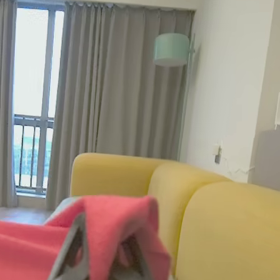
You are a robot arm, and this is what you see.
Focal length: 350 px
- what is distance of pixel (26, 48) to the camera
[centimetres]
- roughly 361.9 centimetres
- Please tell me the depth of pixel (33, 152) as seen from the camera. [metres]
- roughly 3.604 metres
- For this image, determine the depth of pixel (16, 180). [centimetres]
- roughly 353.5 centimetres
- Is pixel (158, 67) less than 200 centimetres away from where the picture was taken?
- no
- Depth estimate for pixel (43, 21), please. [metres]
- roughly 3.645 metres
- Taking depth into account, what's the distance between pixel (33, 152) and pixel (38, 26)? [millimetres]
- roughly 1257 millimetres
